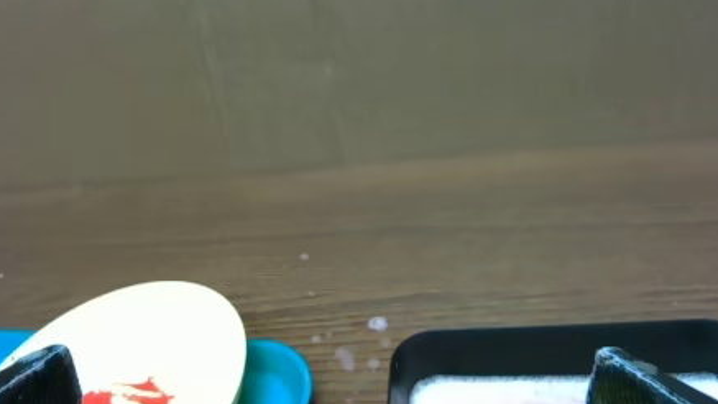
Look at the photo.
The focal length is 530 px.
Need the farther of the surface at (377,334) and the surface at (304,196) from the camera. the surface at (304,196)
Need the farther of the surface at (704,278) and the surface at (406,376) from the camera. the surface at (704,278)
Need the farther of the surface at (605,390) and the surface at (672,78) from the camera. the surface at (672,78)
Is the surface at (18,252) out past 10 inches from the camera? yes
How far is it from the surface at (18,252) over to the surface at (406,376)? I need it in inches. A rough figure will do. 20 inches
